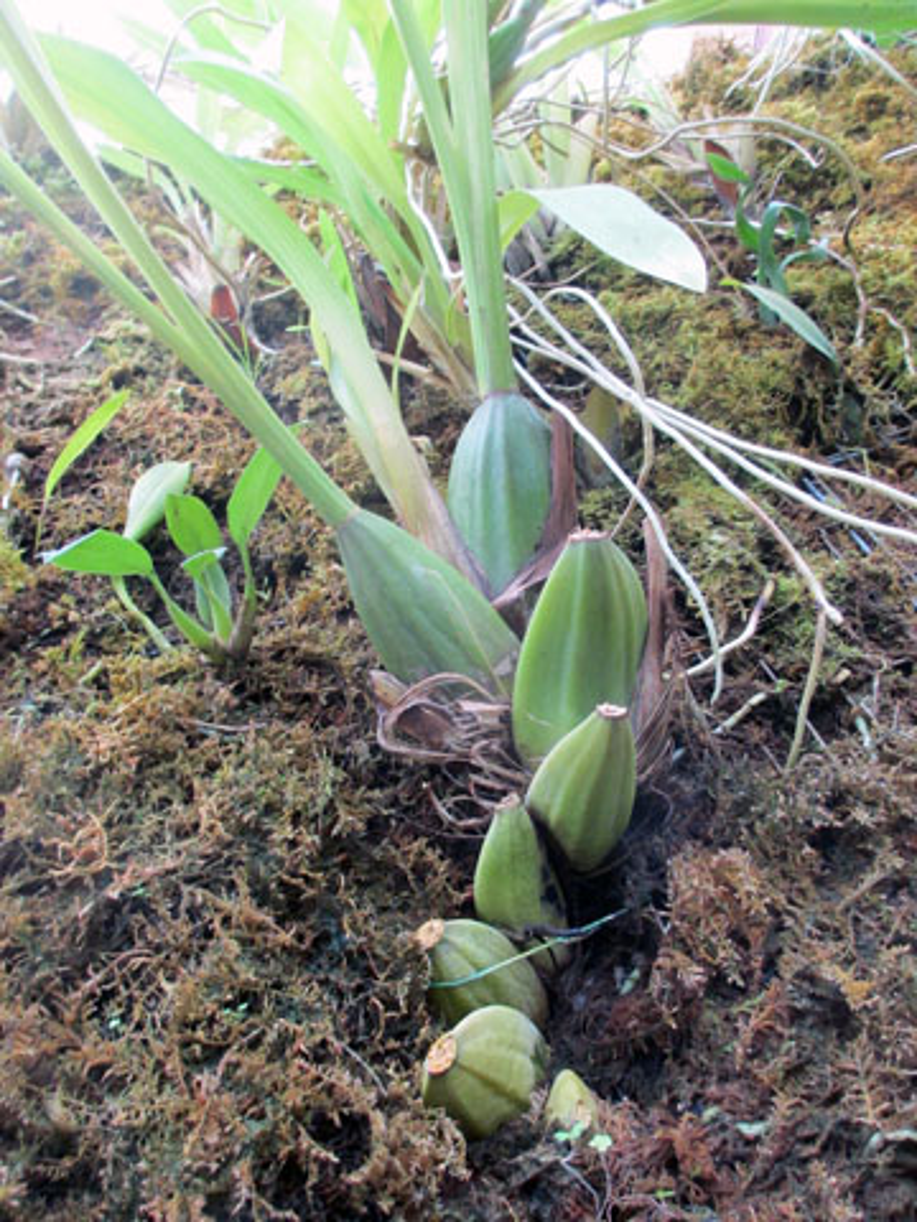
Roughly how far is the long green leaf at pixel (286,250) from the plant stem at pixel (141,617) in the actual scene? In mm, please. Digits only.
144
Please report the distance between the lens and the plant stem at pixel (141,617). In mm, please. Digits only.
417
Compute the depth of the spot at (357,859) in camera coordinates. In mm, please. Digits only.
362
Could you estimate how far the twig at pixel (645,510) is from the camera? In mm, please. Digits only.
386
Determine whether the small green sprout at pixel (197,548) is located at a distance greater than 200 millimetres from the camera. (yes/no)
Yes.
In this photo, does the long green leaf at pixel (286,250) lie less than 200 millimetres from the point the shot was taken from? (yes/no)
No.
